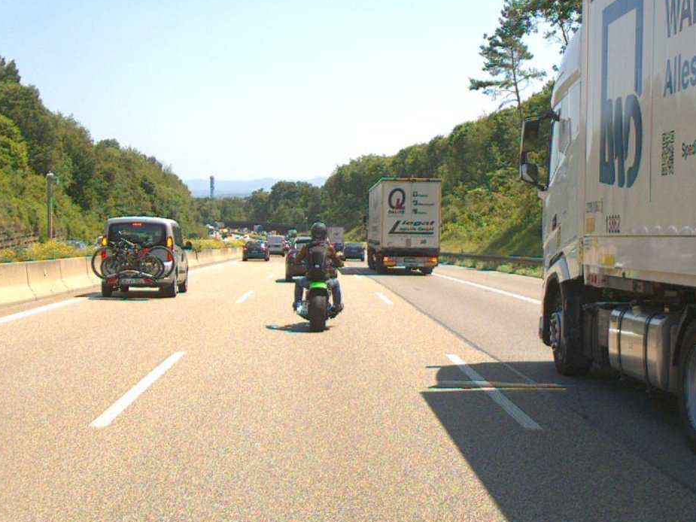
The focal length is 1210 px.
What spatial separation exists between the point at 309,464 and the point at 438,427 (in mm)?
1904

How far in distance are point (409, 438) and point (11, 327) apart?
38.2 ft

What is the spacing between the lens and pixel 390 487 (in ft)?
24.2

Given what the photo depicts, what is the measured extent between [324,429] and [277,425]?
43cm

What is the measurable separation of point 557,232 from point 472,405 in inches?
144

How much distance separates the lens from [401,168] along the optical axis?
2039 inches

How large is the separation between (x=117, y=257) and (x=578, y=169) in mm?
15978

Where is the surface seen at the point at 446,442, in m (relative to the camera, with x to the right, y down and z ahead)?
(0.72, 1.27, 8.93)

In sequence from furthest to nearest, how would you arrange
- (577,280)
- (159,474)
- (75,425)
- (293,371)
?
(293,371)
(577,280)
(75,425)
(159,474)

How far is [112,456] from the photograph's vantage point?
829cm

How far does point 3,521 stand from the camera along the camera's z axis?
21.0 ft

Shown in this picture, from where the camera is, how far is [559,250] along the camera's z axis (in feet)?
46.4

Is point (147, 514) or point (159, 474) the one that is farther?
point (159, 474)

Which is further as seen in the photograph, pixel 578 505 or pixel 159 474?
pixel 159 474

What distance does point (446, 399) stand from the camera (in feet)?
36.8

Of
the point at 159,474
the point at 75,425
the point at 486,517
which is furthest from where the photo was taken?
the point at 75,425

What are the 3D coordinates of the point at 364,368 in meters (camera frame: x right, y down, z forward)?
(0.19, 1.16, 13.78)

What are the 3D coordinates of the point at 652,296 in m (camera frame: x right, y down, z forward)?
(2.69, 0.30, 10.73)

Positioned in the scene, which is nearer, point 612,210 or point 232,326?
point 612,210

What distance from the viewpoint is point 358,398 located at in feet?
37.0

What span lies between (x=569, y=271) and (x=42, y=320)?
36.7 feet

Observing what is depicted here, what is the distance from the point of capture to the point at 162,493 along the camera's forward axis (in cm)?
721

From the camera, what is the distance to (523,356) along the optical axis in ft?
50.6
